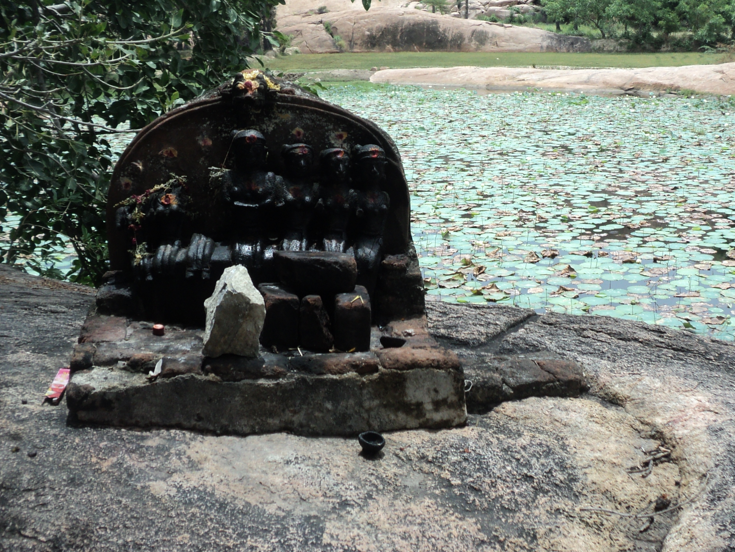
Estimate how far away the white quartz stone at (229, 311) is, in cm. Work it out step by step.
Edges: (237, 264), (234, 354)
Actual size ~ 27.6 cm
Apparent size = sqrt((237 - 234)**2 + (354 - 264)**2) = 90 px
Focal length ~ 750 px
Distance from the camera = focal length * actual size / apparent size = 750 * 27.6 / 90 = 230.0 cm
